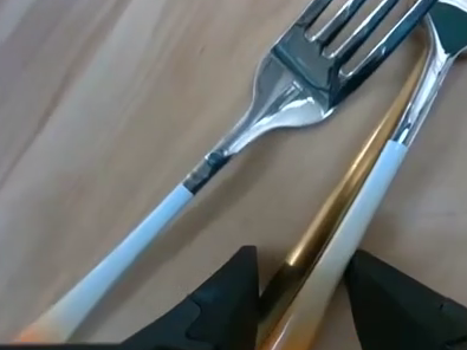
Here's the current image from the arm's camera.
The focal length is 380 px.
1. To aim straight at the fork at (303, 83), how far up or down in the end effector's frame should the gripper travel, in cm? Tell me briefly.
Looks like 5.0 centimetres up.
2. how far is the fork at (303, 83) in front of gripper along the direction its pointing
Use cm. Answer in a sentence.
The fork at (303, 83) is 0.6 centimetres ahead.
